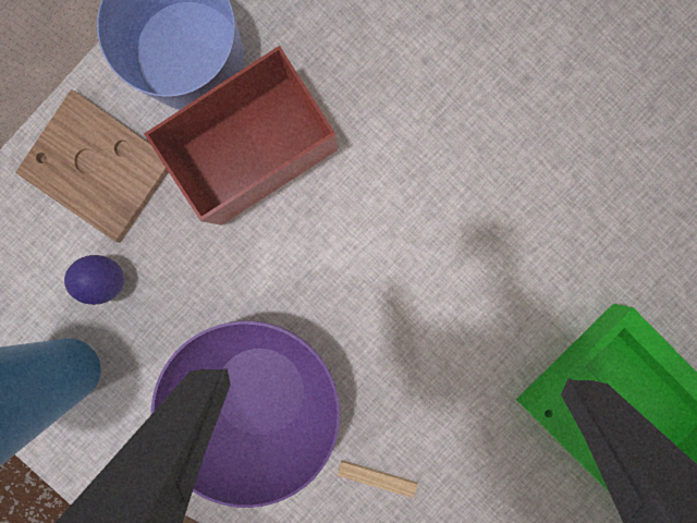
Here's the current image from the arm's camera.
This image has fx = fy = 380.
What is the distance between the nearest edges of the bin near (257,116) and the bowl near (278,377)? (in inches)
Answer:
Approximately 3.2 inches.
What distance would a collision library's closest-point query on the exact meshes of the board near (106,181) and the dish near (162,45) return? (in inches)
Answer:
Approximately 1.4 inches.
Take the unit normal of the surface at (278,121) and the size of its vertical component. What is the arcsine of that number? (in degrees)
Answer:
Approximately 90 degrees.
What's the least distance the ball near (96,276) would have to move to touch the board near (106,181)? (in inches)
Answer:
Approximately 0.6 inches.
